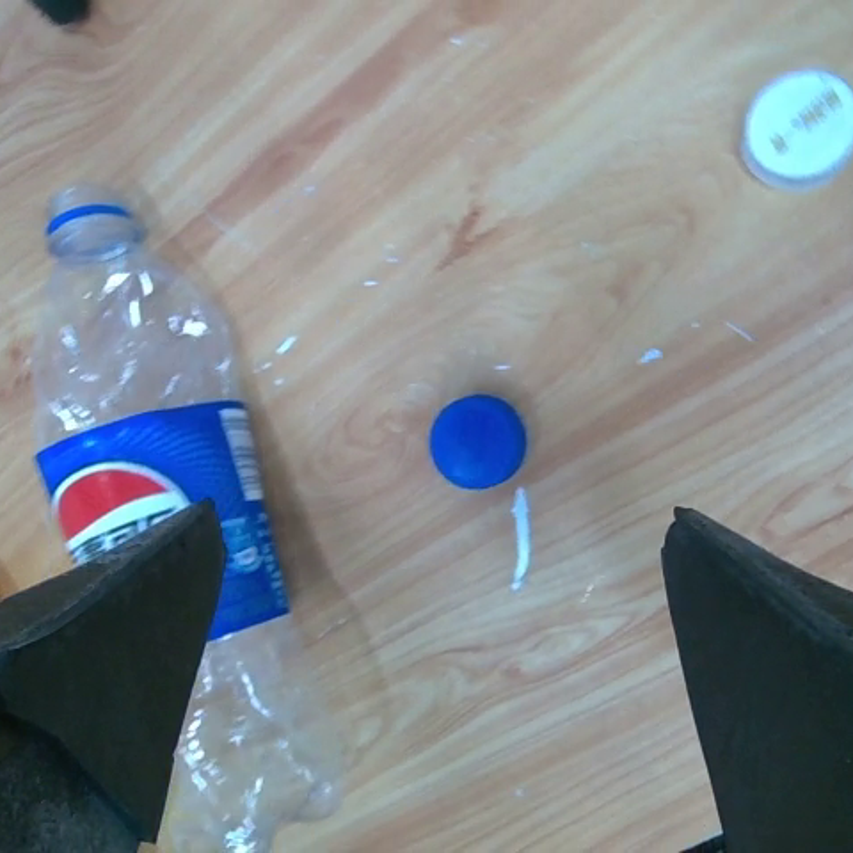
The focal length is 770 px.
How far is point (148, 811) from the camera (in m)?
0.113
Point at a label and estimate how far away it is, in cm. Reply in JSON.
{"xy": [171, 457], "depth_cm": 24.4}
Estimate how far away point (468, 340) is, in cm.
25.3
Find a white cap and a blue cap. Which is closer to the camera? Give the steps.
White cap: pixel (804, 123), depth ≈ 20.7 cm
Blue cap: pixel (480, 443), depth ≈ 23.9 cm
Compare the depths: 20.7 < 23.9
Closer to the camera: white cap
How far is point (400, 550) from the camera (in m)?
0.265
